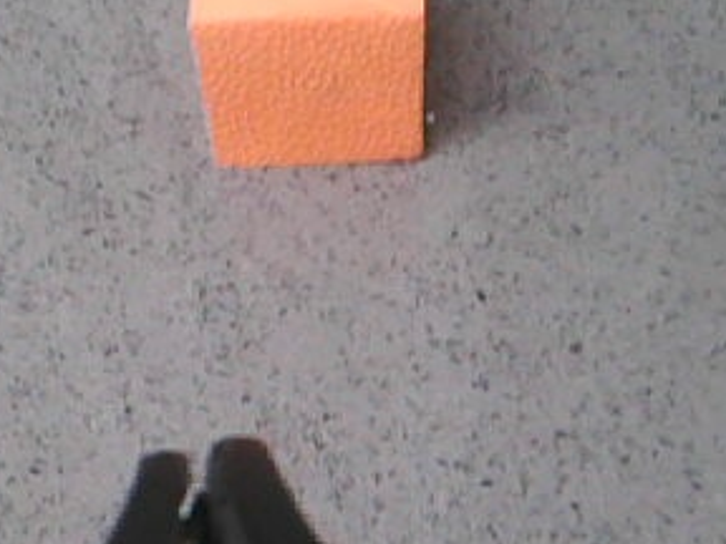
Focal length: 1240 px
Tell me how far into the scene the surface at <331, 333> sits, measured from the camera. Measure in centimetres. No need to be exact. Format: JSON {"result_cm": 33}
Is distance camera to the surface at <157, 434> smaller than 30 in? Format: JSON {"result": true}
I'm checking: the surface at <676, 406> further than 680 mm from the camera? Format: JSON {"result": false}
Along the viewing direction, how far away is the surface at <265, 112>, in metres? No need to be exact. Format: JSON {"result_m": 0.34}
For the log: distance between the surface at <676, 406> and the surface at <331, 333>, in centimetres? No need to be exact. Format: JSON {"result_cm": 8}
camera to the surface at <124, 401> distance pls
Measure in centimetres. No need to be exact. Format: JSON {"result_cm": 31}
